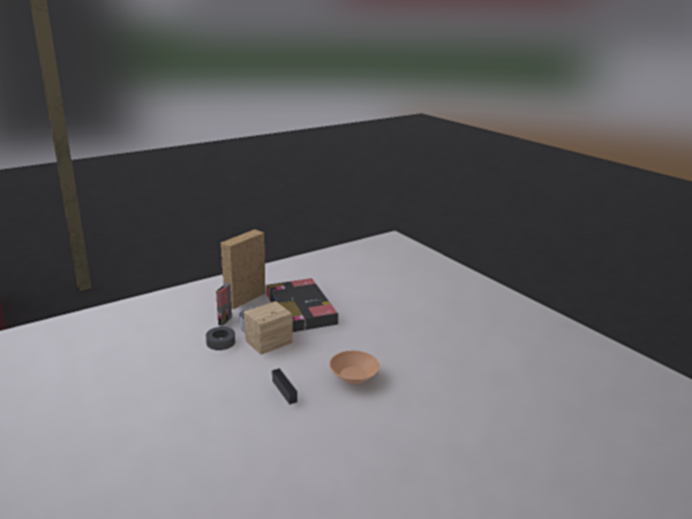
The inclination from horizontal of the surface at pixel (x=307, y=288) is 0 deg.
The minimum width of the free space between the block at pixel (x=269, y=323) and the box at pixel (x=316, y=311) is 1.2 centimeters.
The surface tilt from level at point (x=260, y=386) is 0 deg.
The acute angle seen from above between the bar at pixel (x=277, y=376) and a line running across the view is 60 deg.
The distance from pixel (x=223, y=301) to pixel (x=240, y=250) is 11.5 centimeters.
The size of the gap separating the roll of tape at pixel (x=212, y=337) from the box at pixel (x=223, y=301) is 3.1 centimeters.
